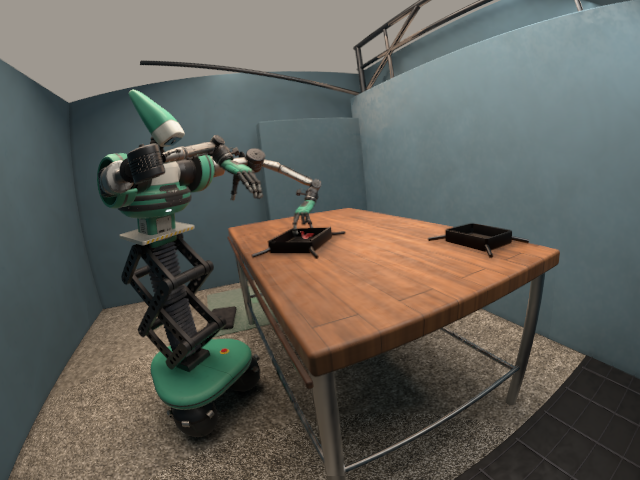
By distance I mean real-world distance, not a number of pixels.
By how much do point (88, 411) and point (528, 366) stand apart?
7.989 ft

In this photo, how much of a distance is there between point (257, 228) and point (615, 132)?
6.900 feet

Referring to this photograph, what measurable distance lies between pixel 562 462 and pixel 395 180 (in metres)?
2.477

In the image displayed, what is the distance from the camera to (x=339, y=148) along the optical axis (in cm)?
302.4

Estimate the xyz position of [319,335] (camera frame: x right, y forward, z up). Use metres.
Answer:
(-0.001, 0.576, -0.189)

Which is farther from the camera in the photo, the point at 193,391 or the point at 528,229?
the point at 528,229

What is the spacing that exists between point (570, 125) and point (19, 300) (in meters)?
3.285

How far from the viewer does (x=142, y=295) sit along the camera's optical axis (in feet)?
3.746

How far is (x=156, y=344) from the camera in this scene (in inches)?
47.76

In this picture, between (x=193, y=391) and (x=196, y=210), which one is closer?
(x=193, y=391)

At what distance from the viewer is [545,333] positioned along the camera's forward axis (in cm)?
142.3

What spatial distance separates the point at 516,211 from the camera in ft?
5.088

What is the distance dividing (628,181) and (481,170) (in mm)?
990

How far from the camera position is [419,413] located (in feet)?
3.736

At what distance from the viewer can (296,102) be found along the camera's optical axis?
9.783ft

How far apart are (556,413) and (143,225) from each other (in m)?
1.937

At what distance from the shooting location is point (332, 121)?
2.942 m

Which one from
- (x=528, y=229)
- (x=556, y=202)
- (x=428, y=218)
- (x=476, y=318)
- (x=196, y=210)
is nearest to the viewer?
(x=556, y=202)

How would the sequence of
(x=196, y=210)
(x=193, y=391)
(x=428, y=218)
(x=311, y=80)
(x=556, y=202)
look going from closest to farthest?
(x=193, y=391)
(x=556, y=202)
(x=428, y=218)
(x=196, y=210)
(x=311, y=80)

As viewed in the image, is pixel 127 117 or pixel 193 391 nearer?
pixel 193 391

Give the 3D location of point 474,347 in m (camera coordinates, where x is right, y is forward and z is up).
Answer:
(0.749, 1.264, -0.521)

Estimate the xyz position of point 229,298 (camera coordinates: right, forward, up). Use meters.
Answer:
(-0.843, 2.683, -0.545)

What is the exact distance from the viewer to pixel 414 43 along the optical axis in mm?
2215
